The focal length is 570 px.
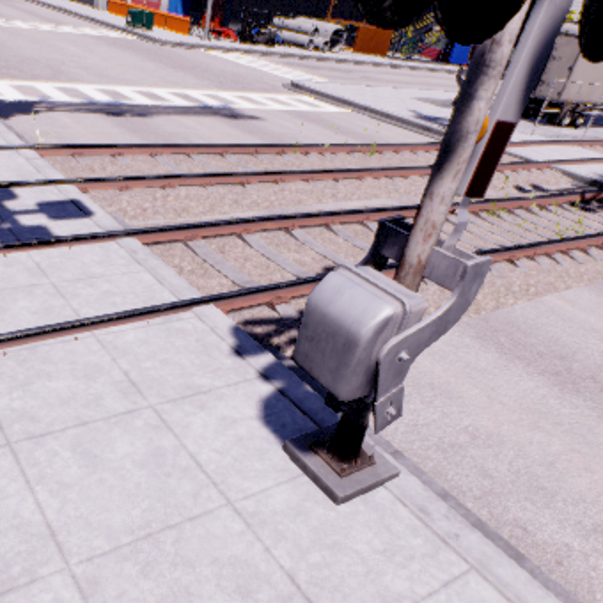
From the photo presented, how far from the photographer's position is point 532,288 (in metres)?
10.2

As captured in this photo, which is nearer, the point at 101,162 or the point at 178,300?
the point at 178,300

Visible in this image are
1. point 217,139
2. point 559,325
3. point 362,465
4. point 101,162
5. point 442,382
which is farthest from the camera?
point 217,139

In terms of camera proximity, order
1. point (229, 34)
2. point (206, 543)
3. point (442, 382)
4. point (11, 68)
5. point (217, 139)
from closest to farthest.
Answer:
point (206, 543) < point (442, 382) < point (217, 139) < point (11, 68) < point (229, 34)

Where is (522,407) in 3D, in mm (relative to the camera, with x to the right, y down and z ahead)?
(2412, 1224, 6802)

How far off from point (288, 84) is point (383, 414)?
87.1 feet

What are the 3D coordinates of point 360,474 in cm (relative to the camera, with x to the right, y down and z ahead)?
(45, 139, 455)

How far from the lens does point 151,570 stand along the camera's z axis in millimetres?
3361

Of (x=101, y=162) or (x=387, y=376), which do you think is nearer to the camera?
(x=387, y=376)

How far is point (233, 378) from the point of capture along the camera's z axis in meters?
5.48

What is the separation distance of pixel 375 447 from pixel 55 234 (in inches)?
206

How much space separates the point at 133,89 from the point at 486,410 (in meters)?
18.0

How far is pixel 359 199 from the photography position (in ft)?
43.0

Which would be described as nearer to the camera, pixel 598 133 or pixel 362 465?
pixel 362 465

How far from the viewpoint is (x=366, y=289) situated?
3.71m

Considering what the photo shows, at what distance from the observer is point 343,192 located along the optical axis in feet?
43.2

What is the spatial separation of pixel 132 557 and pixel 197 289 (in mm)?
4361

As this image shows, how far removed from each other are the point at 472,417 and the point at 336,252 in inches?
160

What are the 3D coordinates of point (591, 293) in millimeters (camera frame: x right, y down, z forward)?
(4767, -48, 10685)

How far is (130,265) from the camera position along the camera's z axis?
7.22 meters

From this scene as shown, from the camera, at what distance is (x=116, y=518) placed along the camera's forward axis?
364 cm

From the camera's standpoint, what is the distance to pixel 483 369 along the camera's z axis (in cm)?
739

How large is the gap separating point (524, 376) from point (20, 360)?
19.2 ft
